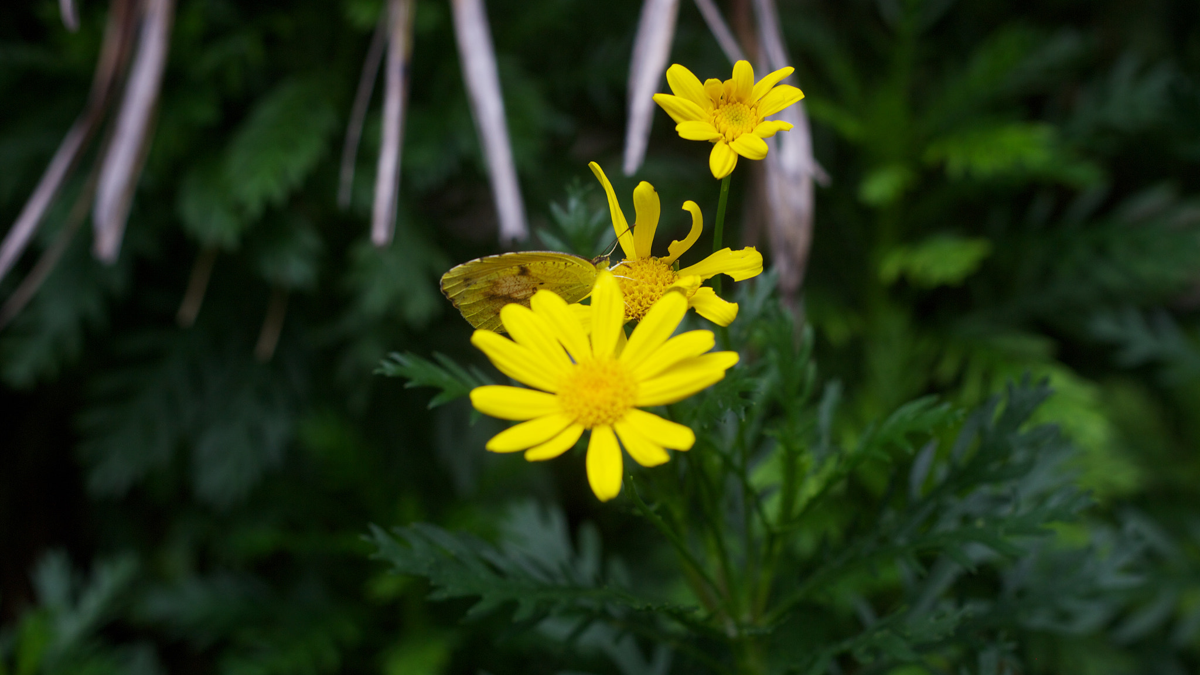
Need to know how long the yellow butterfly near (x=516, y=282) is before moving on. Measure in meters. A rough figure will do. 0.03m
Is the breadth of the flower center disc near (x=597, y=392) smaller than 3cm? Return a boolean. true
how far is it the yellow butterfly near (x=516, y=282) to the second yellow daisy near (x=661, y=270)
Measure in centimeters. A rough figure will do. 3cm
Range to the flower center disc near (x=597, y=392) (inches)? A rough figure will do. 6in
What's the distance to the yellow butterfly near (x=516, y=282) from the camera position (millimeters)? 163mm
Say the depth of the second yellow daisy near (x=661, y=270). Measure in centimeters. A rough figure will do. 17cm
